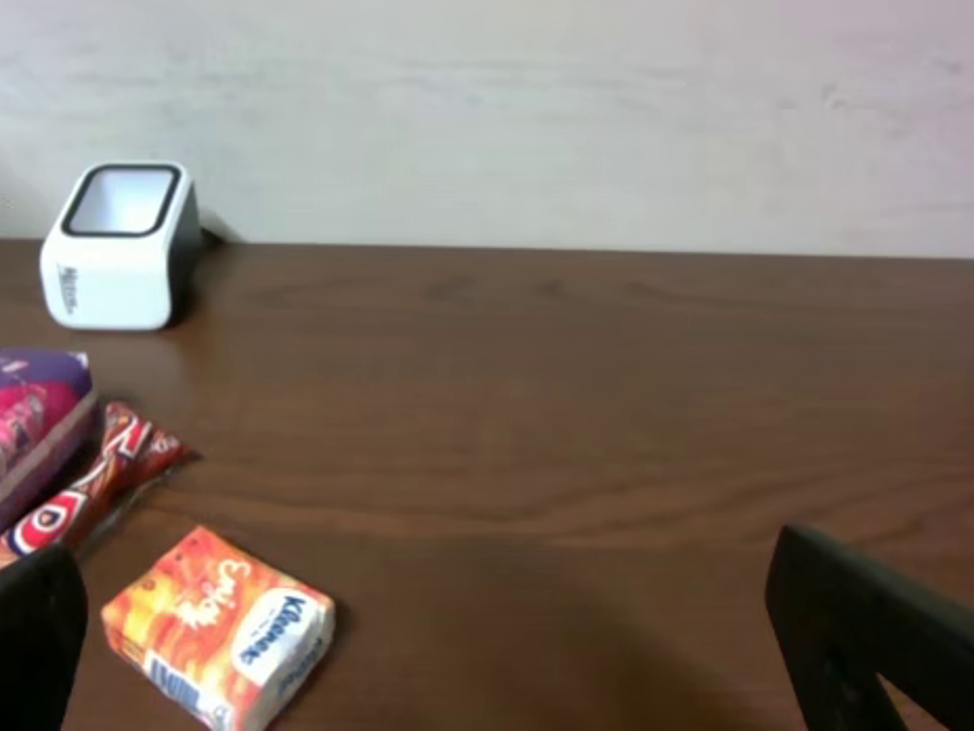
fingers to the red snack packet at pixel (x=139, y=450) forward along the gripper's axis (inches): 8.1
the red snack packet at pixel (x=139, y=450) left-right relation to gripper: left
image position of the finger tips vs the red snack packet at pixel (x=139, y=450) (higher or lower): lower
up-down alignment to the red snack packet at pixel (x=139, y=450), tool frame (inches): 4.3 down
